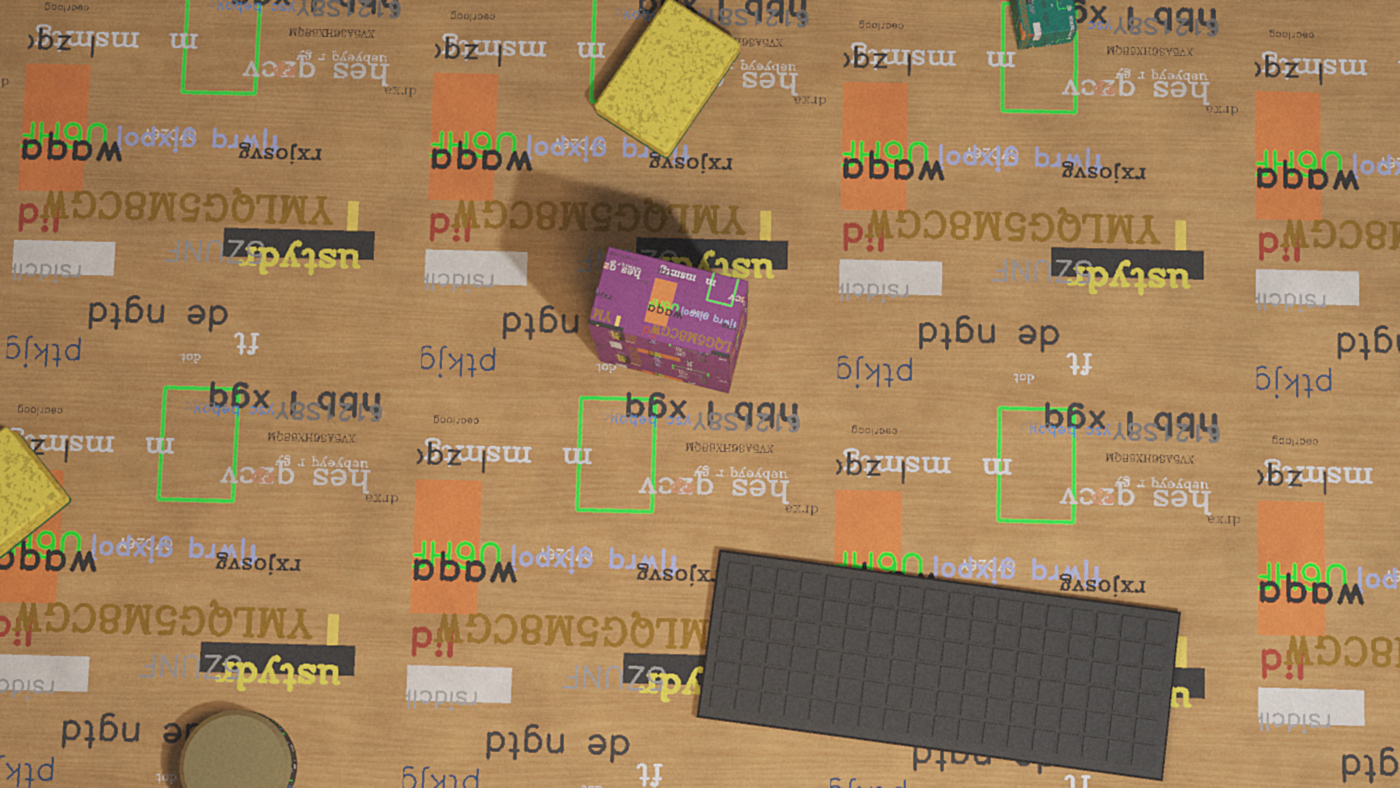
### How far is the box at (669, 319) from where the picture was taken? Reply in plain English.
Around 1.81 m.

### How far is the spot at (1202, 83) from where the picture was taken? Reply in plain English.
Around 2.00 m.

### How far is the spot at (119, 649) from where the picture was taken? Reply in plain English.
Around 1.95 m.

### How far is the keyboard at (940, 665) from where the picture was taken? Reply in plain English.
Around 1.92 m.

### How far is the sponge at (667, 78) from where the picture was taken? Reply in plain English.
Around 1.98 m.

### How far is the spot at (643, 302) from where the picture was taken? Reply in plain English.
Around 1.81 m.

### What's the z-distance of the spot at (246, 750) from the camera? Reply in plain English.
I'd say 1.90 m.

